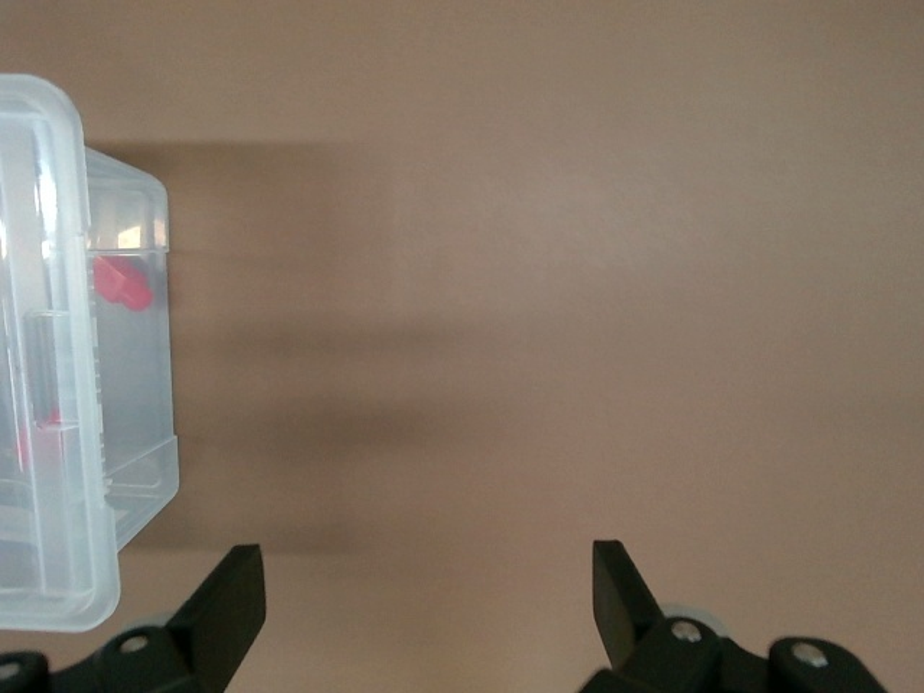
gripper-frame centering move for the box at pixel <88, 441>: Left: 0.25 meters, down: 0.03 meters
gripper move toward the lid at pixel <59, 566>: Left: 0.28 meters, down: 0.13 meters, forward: 0.23 meters
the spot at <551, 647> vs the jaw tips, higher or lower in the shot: Lower
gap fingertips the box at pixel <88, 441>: 0.33 meters
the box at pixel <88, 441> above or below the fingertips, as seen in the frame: Above
